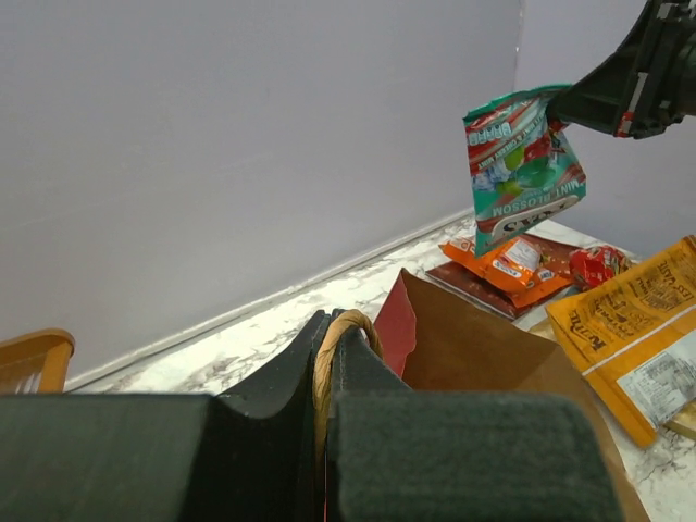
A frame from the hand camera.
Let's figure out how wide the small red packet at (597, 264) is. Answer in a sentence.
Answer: Width-wise, the small red packet at (597, 264) comes in at 4.9 centimeters.
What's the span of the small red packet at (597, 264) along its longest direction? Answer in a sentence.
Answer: Based on the photo, the length of the small red packet at (597, 264) is estimated at 7.8 centimeters.
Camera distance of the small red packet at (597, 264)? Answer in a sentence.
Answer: The depth of the small red packet at (597, 264) is 57.6 centimeters.
